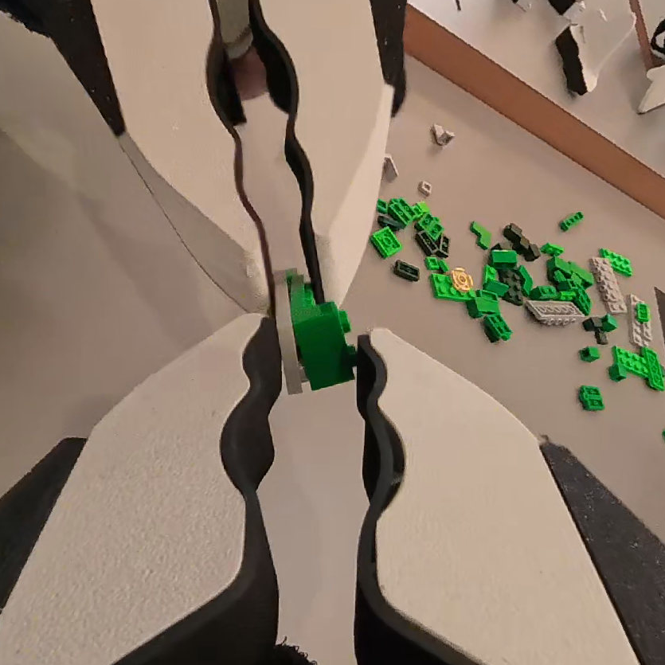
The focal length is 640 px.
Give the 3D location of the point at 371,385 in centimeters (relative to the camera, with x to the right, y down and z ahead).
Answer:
(0.7, 1.0, 11.1)

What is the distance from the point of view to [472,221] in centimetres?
45.4

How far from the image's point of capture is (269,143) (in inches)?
14.94

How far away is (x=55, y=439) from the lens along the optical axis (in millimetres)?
242

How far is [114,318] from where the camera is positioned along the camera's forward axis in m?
0.28

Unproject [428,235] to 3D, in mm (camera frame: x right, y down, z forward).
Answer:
(60, -59, 409)

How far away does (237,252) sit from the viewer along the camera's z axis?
152 mm

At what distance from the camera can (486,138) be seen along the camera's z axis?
20.05 inches

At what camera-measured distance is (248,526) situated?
78mm

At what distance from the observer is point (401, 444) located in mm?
93

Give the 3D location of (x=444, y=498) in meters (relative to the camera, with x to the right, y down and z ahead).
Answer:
(0.015, 0.022, 0.083)

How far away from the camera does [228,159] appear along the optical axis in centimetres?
15.2
